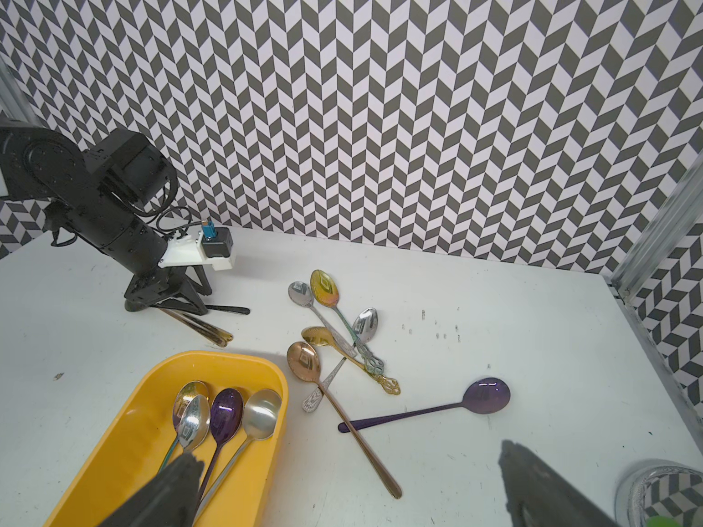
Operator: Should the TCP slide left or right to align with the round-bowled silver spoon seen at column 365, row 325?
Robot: right
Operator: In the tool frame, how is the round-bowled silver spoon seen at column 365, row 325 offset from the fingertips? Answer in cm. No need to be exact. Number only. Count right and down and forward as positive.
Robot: (+5, +17, +32)
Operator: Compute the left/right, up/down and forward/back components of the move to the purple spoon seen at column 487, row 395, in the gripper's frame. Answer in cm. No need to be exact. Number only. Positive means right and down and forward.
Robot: (+19, +19, +22)
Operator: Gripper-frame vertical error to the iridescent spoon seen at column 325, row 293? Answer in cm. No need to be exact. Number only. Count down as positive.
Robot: +15
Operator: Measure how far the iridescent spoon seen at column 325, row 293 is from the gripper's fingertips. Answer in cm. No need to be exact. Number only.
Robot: 40
